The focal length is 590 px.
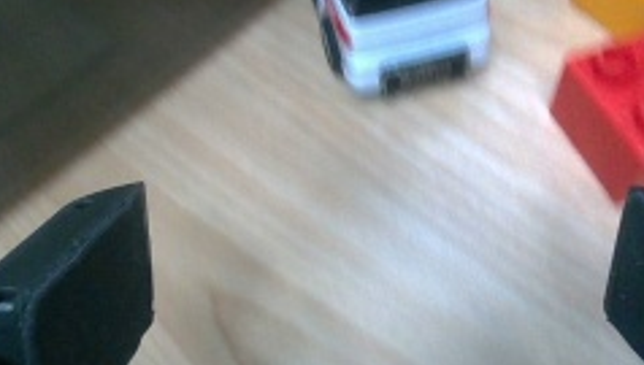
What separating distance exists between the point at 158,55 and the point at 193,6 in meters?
0.02

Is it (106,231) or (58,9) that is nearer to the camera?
(106,231)

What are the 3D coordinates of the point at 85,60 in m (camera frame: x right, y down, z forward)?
(-0.059, -0.030, 0.145)

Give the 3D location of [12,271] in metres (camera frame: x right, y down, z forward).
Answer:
(-0.034, 0.010, 0.064)

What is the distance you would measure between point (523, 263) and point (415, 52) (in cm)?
5.8

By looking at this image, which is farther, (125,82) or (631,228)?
(125,82)

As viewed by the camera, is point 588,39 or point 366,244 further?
point 588,39

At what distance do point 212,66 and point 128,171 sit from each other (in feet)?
0.13

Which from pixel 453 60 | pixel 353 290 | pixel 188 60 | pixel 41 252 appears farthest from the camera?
pixel 188 60

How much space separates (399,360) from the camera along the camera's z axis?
0.12 m

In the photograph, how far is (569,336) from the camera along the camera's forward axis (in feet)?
0.39

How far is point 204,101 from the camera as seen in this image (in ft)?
0.55

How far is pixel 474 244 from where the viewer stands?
0.435ft

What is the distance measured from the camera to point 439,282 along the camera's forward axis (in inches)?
5.06

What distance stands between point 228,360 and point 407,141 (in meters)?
0.07

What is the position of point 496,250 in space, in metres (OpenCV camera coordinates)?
(0.039, 0.015, 0.131)

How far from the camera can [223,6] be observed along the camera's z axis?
0.17m

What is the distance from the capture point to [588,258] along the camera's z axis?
12.8cm

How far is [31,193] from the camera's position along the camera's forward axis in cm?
15.5

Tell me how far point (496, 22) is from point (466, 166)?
0.05m

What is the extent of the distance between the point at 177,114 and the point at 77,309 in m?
0.10

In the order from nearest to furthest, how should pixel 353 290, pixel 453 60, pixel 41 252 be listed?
pixel 41 252 < pixel 353 290 < pixel 453 60

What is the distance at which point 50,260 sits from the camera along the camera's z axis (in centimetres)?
6.6
